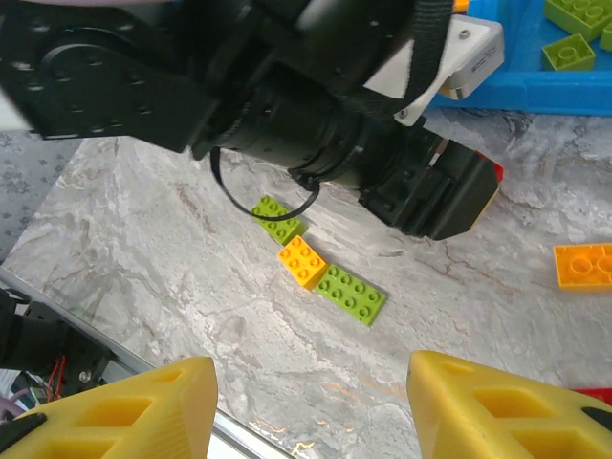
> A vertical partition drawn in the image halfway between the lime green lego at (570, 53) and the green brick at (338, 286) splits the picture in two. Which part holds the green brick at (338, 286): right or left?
Left
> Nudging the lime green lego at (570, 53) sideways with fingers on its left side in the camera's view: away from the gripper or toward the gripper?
Away from the gripper
